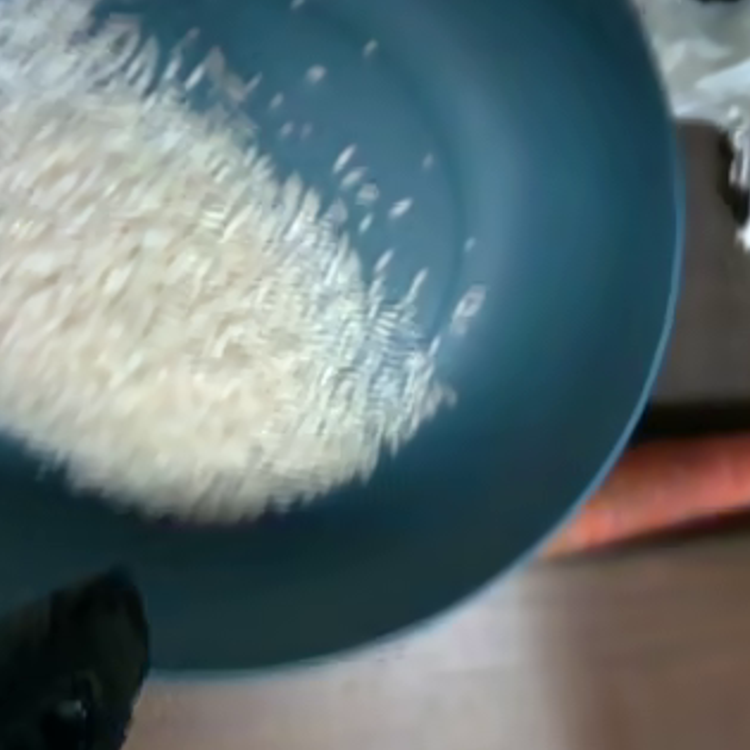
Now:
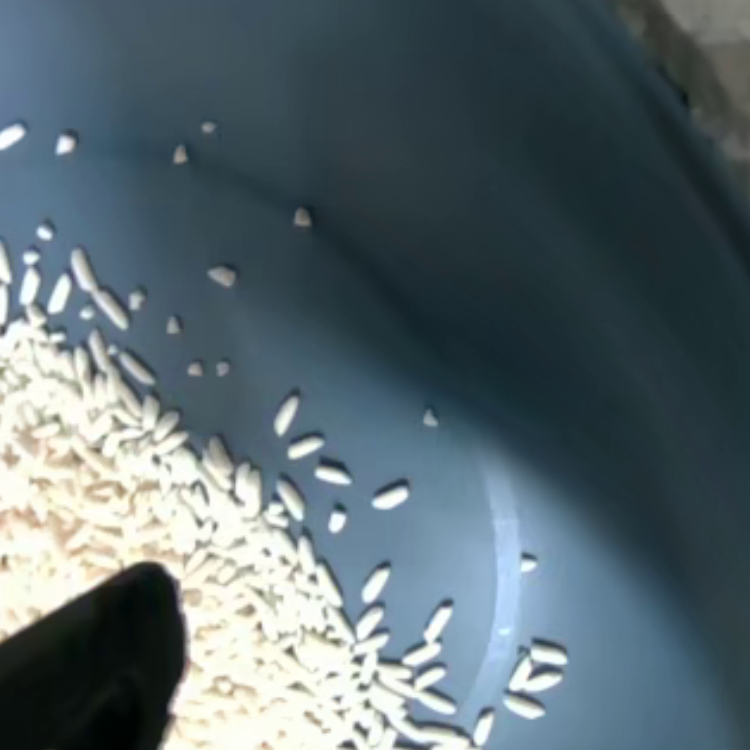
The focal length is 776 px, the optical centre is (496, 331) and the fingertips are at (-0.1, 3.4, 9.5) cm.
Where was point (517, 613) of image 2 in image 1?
[464, 274]
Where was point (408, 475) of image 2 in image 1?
[413, 192]
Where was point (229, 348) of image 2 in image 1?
[314, 117]
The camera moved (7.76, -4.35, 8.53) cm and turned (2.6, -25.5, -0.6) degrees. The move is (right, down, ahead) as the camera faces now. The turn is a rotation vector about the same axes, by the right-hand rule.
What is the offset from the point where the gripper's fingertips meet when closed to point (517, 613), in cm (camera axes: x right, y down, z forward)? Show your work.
Same point in image 1: (464, 274)
Lens distortion: small
Corrected for the turn = (464, 274) rotated by (-2.6, 25.5, 0.6) degrees = (828, 308)
Shift in x = 828 - 517 = 311 px
Pixels from centre = 828 - 496 = 332 px
Depth = (focal length * move right - pixels from centre * move ahead) / shift = (776 * 7.76 - 332 * 8.53) / 311 = (6021.76 - 2831.96) / 311 = 3189.8 / 311 = 10.3 cm
Right of the camera = (x - centre x) * depth / focal length = (517 - 496) * 10.3 / 776 = 0.3 cm
Down from the camera = (y - centre y) * depth / focal length = (613 - 331) * 10.3 / 776 = 3.7 cm
From the fingertips = (right, down, depth) - fingertips = (0.3, 3.7, 10.3) - (-0.1, 3.4, 9.5) = (0.4, 0.3, 0.8) cm
Between the fingers? maybe
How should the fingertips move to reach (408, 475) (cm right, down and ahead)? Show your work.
Same point in image 1: (413, 192)
Lens distortion: small
Corrected for the turn = (413, 192) rotated by (-2.6, 25.5, 0.6) degrees = (770, 223)
Shift in x = 770 - 408 = 362 px
Pixels from centre = 770 - 496 = 274 px
Depth = (focal length * move right - pixels from centre * move ahead) / shift = (776 * 7.76 - 274 * 8.53) / 362 = (6021.76 - 2337.22) / 362 = 3684.54 / 362 = 10.2 cm
Right of the camera = (x - centre x) * depth / focal length = (408 - 496) * 10.2 / 776 = -1.2 cm
Down from the camera = (y - centre y) * depth / focal length = (475 - 331) * 10.2 / 776 = 1.9 cm
From the fingertips = (right, down, depth) - fingertips = (-1.2, 1.9, 10.2) - (-0.1, 3.4, 9.5) = (-1.1, -1.5, 0.7) cm
Between the fingers? maybe
